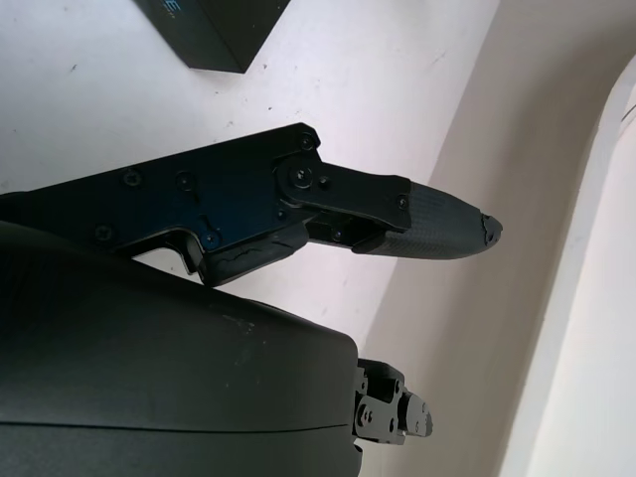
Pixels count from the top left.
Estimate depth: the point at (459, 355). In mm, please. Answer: 611 millimeters
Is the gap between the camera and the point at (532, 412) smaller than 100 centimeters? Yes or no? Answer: yes
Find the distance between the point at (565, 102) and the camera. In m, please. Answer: 0.640 meters
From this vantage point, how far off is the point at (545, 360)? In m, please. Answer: 0.532 meters
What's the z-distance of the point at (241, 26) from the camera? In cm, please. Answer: 18.4 centimeters
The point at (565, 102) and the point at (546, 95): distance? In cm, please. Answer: 3.3 centimeters
